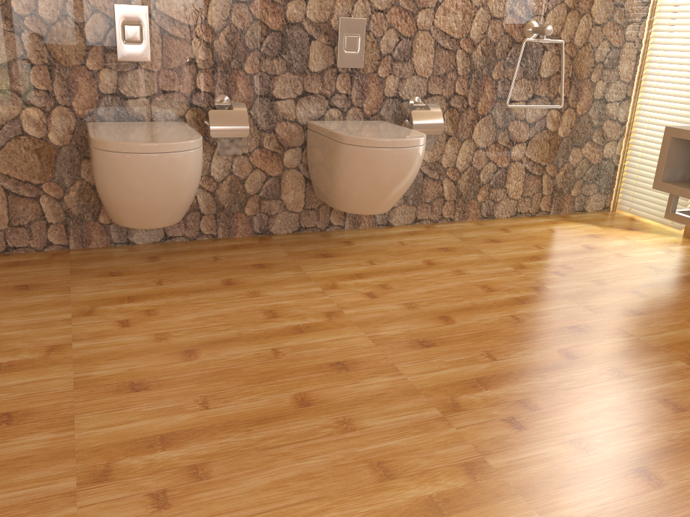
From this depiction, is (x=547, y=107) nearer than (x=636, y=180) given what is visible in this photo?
Yes

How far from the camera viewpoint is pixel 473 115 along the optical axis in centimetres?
305

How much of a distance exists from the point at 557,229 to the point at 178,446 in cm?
237

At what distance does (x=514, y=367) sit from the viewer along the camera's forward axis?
1817mm

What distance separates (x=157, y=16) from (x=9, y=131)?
69cm

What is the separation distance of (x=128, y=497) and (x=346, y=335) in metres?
0.87

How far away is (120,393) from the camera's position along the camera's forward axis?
5.21 ft

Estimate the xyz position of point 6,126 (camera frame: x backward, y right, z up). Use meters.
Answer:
(-2.32, -1.23, 0.48)

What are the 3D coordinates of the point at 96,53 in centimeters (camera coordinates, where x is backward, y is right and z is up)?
(-235, -91, 76)

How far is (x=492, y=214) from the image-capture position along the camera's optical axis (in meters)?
3.29

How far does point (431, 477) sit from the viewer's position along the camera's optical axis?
134 centimetres

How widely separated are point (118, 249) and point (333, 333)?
1122 mm

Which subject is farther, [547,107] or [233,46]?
[547,107]

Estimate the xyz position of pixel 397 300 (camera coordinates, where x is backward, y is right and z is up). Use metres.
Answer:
(-2.24, 0.18, -0.15)

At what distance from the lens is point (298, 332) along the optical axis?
196cm

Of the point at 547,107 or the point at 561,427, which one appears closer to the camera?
the point at 561,427

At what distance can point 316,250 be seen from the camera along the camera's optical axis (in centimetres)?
271

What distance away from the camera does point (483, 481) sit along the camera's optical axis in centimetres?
134

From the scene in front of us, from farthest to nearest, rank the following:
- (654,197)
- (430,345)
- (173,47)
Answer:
(654,197) > (173,47) > (430,345)

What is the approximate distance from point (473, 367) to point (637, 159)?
2211 mm

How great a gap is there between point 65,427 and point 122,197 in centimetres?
92

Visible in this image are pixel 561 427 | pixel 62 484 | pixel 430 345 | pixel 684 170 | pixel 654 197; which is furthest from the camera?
pixel 654 197

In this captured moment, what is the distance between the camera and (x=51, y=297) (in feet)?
6.95
